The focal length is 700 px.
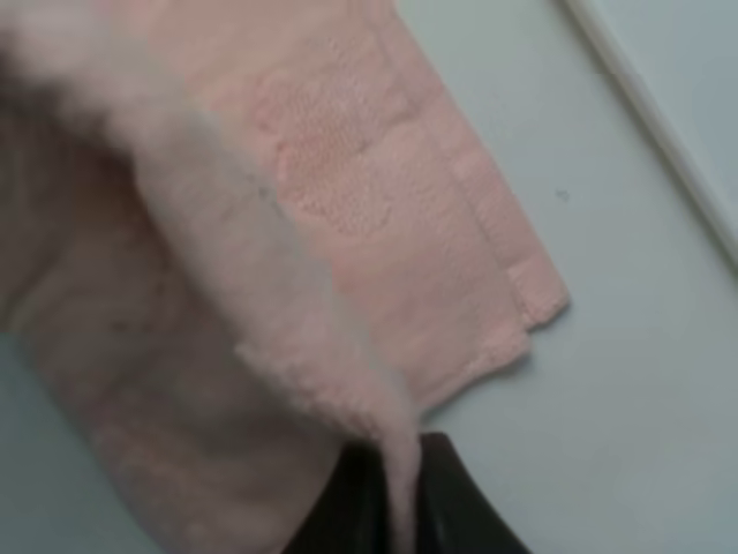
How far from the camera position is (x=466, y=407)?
8.58 inches

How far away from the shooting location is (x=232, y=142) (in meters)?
0.193

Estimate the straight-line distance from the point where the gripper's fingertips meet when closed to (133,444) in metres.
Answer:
0.093

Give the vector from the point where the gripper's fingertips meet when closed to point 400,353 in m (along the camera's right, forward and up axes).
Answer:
(0.006, 0.086, 0.008)

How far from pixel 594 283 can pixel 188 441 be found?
13.3cm

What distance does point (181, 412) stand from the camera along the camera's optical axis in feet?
0.608

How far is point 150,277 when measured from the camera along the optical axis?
18.2 cm

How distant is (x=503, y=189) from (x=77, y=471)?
0.144 metres

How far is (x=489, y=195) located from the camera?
215 mm

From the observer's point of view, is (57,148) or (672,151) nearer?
(57,148)

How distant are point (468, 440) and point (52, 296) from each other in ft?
0.413

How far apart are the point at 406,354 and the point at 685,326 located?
0.330 feet

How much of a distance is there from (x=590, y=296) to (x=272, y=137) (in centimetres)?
11.2

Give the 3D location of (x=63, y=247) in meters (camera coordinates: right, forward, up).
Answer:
(-0.078, 0.181, 0.008)

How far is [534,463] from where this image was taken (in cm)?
22.3

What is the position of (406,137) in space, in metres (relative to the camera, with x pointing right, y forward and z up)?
(0.010, 0.208, 0.042)

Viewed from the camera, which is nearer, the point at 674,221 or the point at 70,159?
the point at 70,159

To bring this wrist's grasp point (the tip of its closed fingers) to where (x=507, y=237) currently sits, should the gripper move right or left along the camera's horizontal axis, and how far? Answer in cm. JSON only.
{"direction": "right", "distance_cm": 4.0}

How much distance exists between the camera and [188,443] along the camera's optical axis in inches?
7.36

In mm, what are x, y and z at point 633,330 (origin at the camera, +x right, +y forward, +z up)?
(86, 231, -17)

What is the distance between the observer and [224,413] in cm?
18.4

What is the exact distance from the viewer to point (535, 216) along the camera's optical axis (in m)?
0.221

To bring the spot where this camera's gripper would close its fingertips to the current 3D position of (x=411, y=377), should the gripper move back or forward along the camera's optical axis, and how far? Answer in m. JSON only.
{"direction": "forward", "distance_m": 0.088}

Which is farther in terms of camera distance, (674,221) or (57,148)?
(674,221)

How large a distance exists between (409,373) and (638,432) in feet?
0.276
